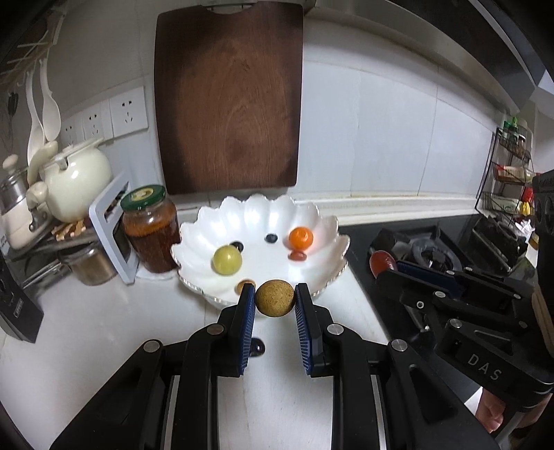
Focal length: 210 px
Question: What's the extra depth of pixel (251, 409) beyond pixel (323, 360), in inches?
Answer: 4.5 inches, approximately.

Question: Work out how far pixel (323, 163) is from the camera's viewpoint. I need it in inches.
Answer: Looks like 17.4 inches.

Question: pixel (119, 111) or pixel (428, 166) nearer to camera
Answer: Pixel (119, 111) sits closer.

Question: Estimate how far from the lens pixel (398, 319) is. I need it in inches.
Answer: It's 10.6 inches away.

